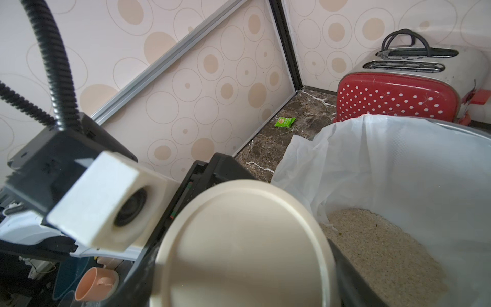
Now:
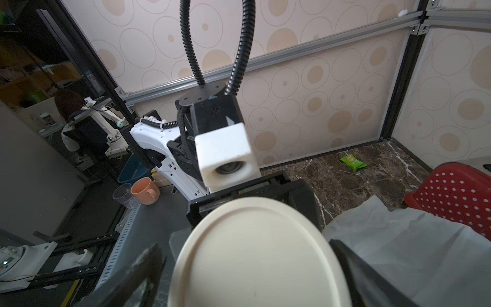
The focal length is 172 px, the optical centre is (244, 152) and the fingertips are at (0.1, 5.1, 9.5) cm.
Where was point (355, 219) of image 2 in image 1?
[287, 166]
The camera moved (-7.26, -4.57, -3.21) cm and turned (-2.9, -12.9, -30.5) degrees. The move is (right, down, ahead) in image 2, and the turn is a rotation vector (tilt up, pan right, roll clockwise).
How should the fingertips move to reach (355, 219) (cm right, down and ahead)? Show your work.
Same point in image 1: (287, 166)
Lens distortion: small
Corrected for the turn = (287, 166) rotated by (2.9, 12.9, 30.5) degrees = (317, 190)
Disparity in x = 317 - 355 = -38 px
Pixels from centre = 317 - 244 = 73 px
Depth = (focal length * move right - pixels from centre * move ahead) / disparity = (172 * (-7.26) - 73 * (-3.21)) / (-38) = (-1248.72 - (-234.33)) / (-38) = -1014.39 / (-38) = 26.7 cm
Right of the camera ~ 17.2 cm
Down from the camera ~ 9.7 cm
From the fingertips = (right, down, depth) - fingertips = (17.2, 9.7, 26.7) - (0.1, 5.1, 9.5) = (17.1, 4.6, 17.2) cm
Would closing now pinch that exact spot? no
